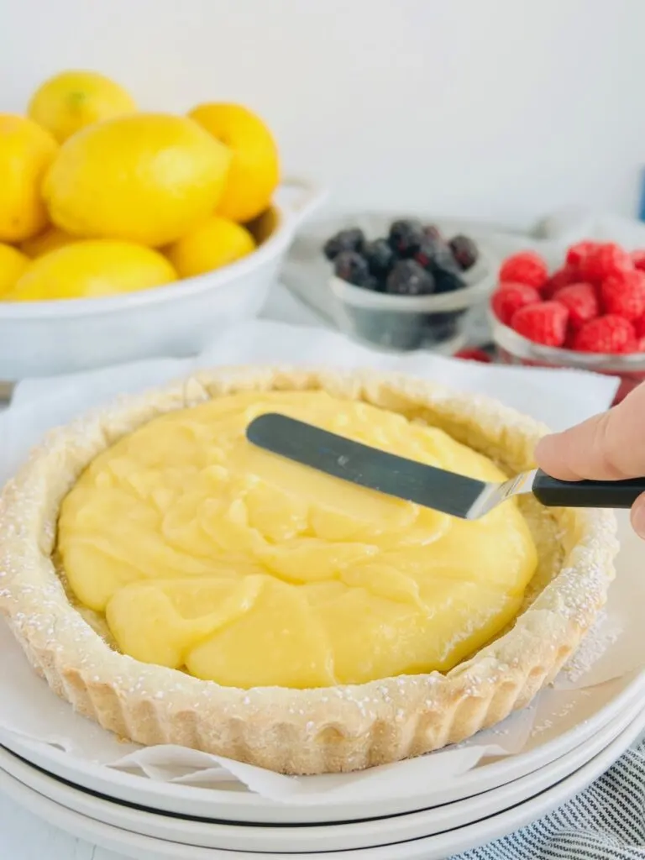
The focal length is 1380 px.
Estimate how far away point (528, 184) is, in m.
0.913
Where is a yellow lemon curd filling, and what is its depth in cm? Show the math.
Pixel: (285, 553)
Edge pixels: (62, 526), (530, 577)
Apparent span = sqrt((530 - 62)^2 + (577 - 526)^2) = 471 px
Actual span ≈ 18.1 cm
Distance = focal length * actual span / apparent span = 1380 * 18.1 / 471 = 53.0 cm
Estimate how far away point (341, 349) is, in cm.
69.1
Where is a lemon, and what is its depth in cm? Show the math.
Pixel: (136, 179)
Edge pixels: (43, 192), (228, 162)
Apparent span = sqrt((228 - 43)^2 + (192 - 162)^2) = 187 px
Actual span ≈ 9.0 cm
Distance = focal length * actual span / apparent span = 1380 * 9.0 / 187 = 66.4 cm
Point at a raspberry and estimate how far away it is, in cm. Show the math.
Pixel: (606, 335)
Edge pixels: (574, 338), (635, 334)
Apparent span = sqrt((635 - 574)^2 + (338 - 334)^2) = 61 px
Actual span ≈ 2.9 cm
Distance = focal length * actual span / apparent span = 1380 * 2.9 / 61 = 65.6 cm
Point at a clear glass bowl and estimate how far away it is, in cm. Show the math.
Pixel: (412, 312)
Edge pixels: (336, 322), (488, 296)
Apparent span = sqrt((488 - 336)^2 + (322 - 296)^2) = 154 px
Actual span ≈ 8.3 cm
Distance = focal length * actual span / apparent span = 1380 * 8.3 / 154 = 74.4 cm
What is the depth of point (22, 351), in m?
0.657
